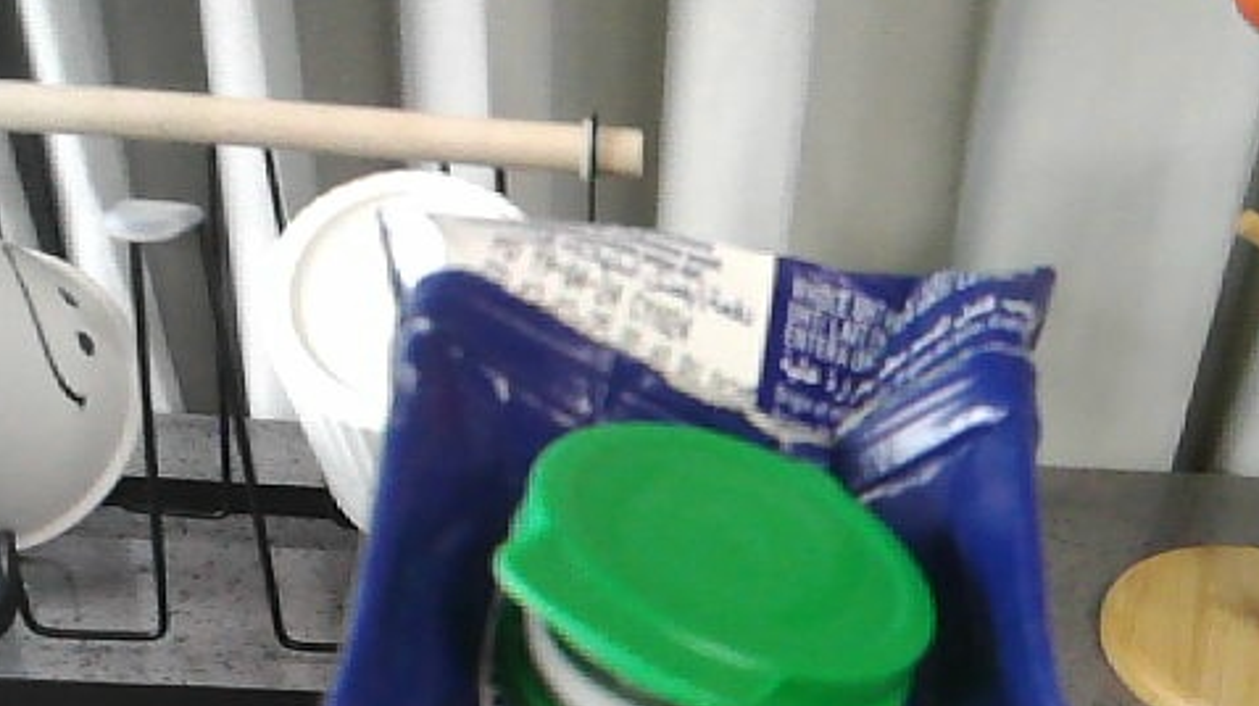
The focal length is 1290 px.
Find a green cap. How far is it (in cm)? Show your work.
Location: (699, 562)
Opposite edges: (524, 495), (918, 659)
Apparent size = sqrt((918 - 524)^2 + (659 - 495)^2) = 427 px
True size ≈ 2.6 cm
Depth = focal length * true size / apparent size = 1290 * 2.6 / 427 = 7.9 cm
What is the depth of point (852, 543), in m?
0.085
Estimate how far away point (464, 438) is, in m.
0.085
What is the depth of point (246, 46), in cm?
48.4
